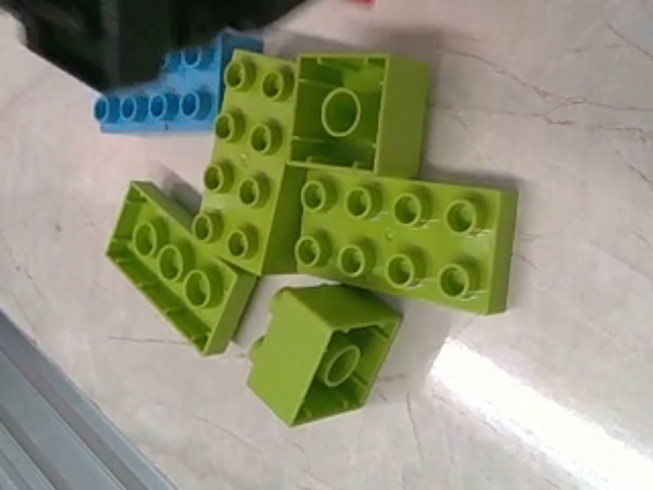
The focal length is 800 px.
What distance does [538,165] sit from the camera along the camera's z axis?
0.659ft

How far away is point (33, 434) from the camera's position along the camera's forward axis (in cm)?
35.2

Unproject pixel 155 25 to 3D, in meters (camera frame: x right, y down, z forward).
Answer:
(-0.026, -0.034, 0.120)

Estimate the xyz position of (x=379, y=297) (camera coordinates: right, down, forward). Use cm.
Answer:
(1.5, 1.5, 23.2)

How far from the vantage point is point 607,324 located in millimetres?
191

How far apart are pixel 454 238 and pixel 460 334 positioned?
0.027 metres

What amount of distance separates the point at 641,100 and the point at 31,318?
27.2 centimetres

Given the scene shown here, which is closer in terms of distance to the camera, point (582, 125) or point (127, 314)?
point (582, 125)

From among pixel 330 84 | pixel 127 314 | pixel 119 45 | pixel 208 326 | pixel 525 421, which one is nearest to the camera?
pixel 119 45

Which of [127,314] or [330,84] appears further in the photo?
[127,314]

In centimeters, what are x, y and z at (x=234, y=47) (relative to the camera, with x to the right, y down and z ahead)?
(-2.9, -6.4, 25.2)

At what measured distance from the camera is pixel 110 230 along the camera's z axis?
314 millimetres

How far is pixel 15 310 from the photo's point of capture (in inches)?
14.25

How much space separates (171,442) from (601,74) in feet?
0.636

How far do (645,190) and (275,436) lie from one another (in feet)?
0.452

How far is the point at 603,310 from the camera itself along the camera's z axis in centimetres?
19.2

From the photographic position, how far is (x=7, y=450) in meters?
0.366

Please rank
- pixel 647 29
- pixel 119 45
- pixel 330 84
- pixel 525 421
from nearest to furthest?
pixel 119 45 → pixel 647 29 → pixel 525 421 → pixel 330 84

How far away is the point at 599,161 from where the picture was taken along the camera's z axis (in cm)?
19.1

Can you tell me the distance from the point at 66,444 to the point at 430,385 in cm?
18.2

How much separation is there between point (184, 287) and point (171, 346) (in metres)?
0.033

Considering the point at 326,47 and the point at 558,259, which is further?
the point at 326,47

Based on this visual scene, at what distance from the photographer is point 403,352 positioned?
0.228 m
